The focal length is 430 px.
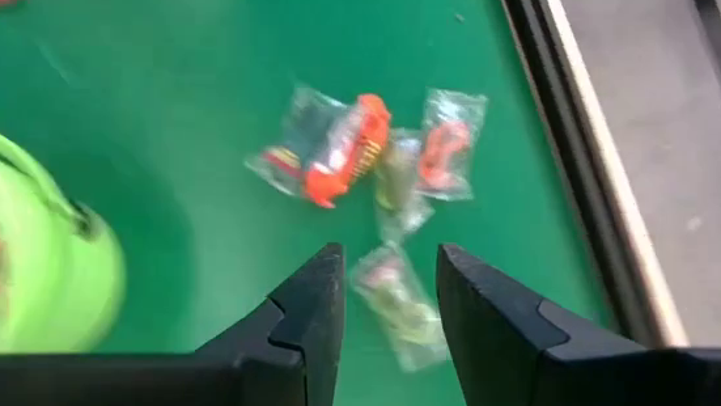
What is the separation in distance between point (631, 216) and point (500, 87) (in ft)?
0.403

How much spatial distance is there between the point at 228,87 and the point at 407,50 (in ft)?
0.420

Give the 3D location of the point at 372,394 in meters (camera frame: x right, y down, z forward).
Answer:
(0.007, 0.118, 0.263)

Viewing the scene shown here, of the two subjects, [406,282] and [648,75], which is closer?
[406,282]

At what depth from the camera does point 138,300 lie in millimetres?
264

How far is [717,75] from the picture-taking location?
125.9cm

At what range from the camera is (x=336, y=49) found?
0.299 meters

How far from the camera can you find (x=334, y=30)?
30.2 cm

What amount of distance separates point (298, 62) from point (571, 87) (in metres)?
0.190

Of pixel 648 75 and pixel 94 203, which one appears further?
pixel 648 75

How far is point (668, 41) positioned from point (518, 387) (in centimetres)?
158.7

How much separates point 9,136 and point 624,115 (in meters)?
1.369

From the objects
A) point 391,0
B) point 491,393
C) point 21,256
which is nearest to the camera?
point 491,393

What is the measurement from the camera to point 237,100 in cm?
28.9

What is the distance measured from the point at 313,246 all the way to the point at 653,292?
22.0 cm

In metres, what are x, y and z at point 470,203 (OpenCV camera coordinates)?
(0.074, 0.000, 0.286)

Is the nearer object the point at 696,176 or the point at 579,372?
the point at 579,372

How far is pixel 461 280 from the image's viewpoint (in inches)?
3.40

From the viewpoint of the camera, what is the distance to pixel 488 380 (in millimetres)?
77

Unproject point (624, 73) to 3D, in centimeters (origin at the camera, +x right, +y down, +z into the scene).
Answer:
(77.2, -37.7, 122.9)

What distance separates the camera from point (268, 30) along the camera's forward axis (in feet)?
0.980

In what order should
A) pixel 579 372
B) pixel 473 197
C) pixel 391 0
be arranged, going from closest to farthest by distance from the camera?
pixel 579 372
pixel 473 197
pixel 391 0

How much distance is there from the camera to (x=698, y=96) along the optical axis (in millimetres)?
1240
